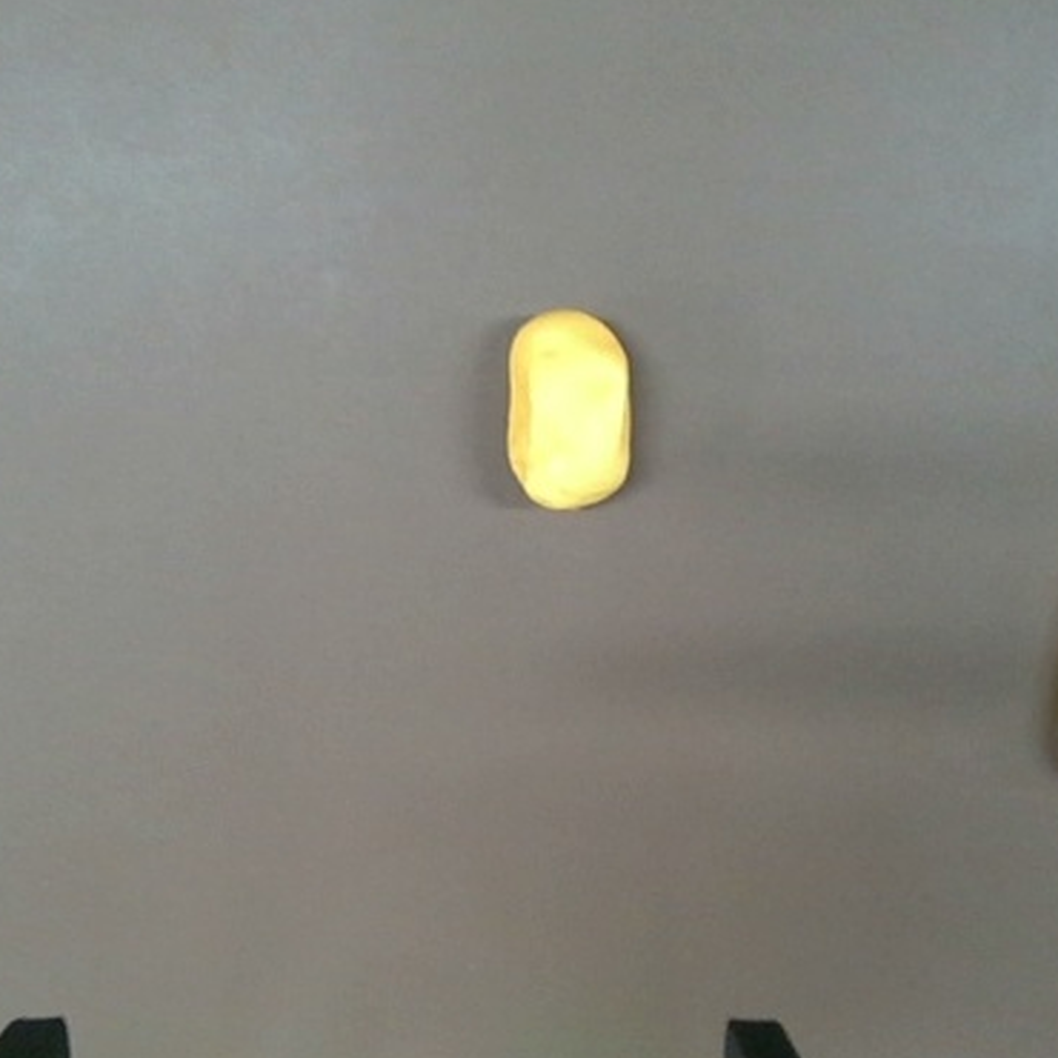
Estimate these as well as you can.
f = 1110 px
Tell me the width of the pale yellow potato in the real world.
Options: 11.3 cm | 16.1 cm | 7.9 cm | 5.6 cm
5.6 cm

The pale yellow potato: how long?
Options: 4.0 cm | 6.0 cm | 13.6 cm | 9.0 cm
9.0 cm

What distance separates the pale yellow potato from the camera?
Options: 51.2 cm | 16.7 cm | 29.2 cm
51.2 cm

